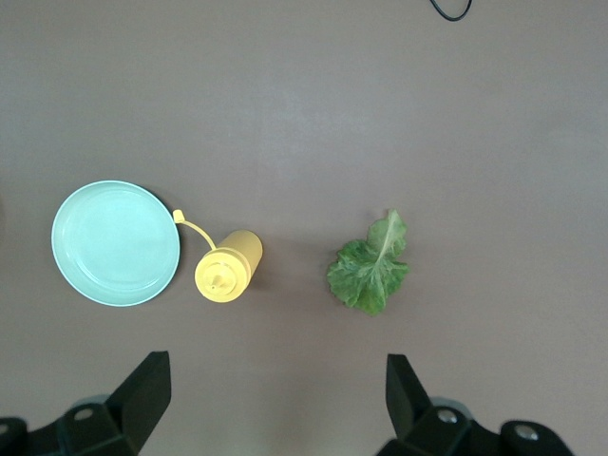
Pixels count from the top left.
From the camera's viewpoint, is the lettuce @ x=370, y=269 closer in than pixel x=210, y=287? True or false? False.
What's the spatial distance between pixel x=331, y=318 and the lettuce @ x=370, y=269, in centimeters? Measured point to point, pixel x=331, y=318 and the lettuce @ x=370, y=269 are 11.0 cm apart.
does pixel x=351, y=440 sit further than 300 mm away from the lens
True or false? True.
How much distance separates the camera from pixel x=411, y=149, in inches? Pixel x=411, y=149 is at a depth of 22.4 in.
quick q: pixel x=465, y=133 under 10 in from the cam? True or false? False.
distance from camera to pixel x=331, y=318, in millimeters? Along the camera's viewing axis, pixel x=331, y=318 is 612 mm out.
